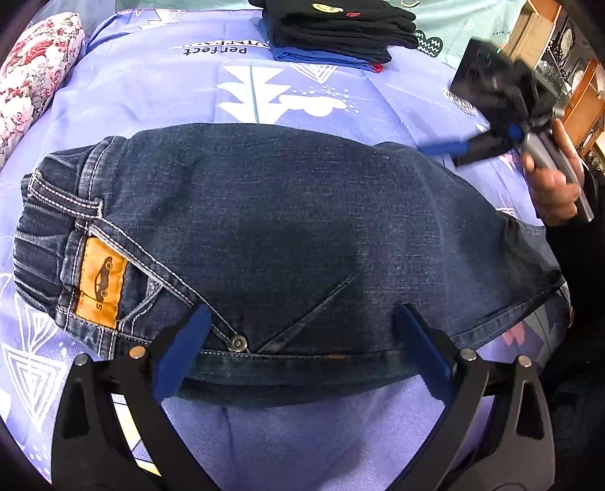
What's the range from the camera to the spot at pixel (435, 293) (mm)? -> ~119 mm
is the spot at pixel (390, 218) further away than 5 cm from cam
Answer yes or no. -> Yes
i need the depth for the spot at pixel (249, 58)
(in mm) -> ~269 mm
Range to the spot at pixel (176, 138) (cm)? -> ~10.8 cm
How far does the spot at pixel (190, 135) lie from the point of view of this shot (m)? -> ~0.113 m
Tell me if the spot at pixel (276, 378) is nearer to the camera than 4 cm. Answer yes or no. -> No
